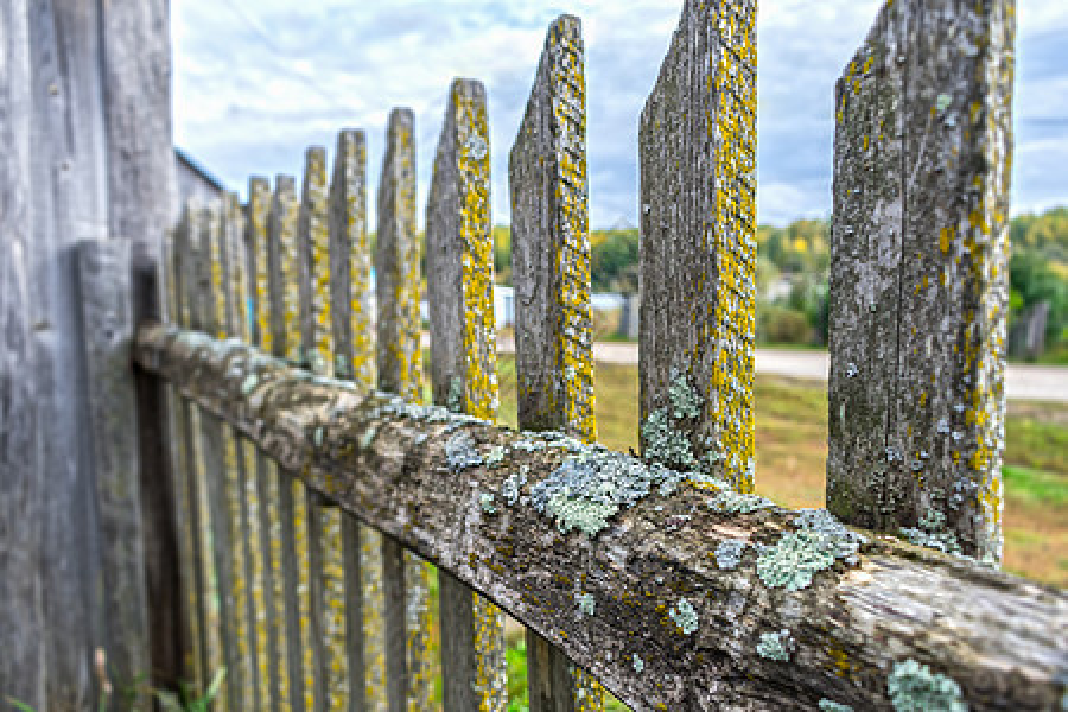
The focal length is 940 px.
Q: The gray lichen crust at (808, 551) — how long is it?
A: 5.0 centimetres
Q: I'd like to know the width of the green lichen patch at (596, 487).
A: 5.2 centimetres
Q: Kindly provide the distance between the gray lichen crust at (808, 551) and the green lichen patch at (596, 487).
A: 14.1 centimetres
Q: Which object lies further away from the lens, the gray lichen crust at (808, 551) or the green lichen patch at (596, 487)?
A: The green lichen patch
